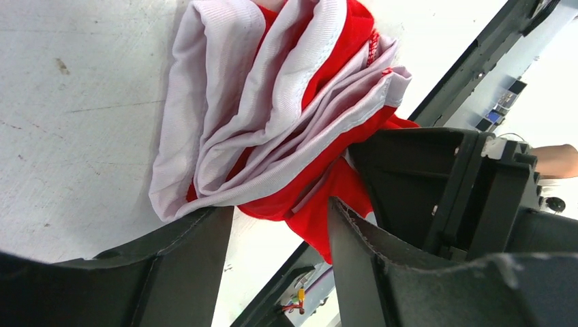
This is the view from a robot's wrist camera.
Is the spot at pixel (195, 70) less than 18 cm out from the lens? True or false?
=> true
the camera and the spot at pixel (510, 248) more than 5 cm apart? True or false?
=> true
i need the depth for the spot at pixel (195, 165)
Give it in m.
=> 0.114 m.
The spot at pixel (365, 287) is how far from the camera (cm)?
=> It's roughly 7.2 cm from the lens.
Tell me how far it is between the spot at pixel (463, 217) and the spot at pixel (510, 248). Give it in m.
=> Roughly 0.019 m.
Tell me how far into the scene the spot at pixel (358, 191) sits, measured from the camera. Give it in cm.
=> 18.0 cm or so.
